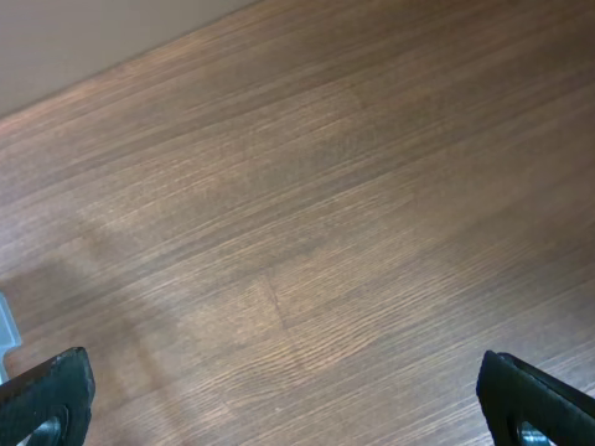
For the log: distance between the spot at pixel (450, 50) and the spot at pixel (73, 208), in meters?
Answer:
Roughly 0.437 m.
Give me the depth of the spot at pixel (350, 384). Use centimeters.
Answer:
The depth is 35.8 cm.
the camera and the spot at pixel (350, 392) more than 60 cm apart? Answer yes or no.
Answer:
No
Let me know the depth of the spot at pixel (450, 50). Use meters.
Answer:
The camera is 0.445 m from the spot at pixel (450, 50).
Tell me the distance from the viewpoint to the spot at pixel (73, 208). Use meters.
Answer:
That's 0.403 m.
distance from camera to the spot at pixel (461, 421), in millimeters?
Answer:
349 mm.
